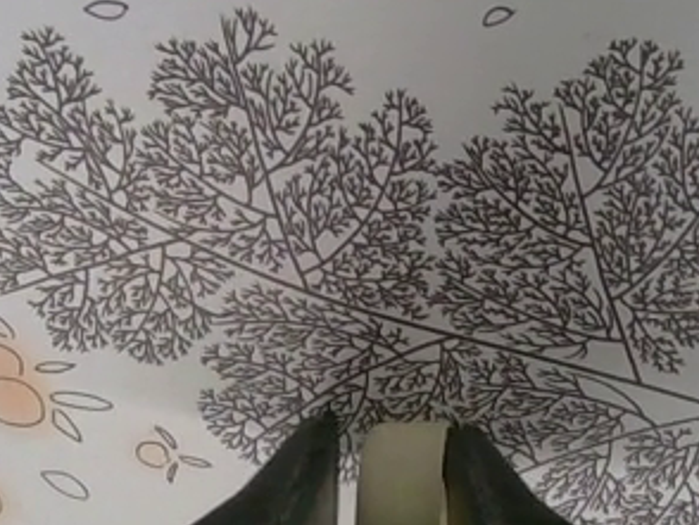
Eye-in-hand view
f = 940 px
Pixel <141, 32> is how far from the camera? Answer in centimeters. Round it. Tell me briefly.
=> About 13 cm.
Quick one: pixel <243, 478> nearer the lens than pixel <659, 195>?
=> No
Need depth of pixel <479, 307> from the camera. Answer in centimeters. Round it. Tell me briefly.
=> Estimated at 14 cm.
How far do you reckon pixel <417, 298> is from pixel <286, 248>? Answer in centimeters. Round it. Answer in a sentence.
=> The distance is about 2 cm.
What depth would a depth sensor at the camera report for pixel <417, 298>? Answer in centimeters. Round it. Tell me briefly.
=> Approximately 14 cm.
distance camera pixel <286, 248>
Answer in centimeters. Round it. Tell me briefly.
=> Somewhere near 14 cm.
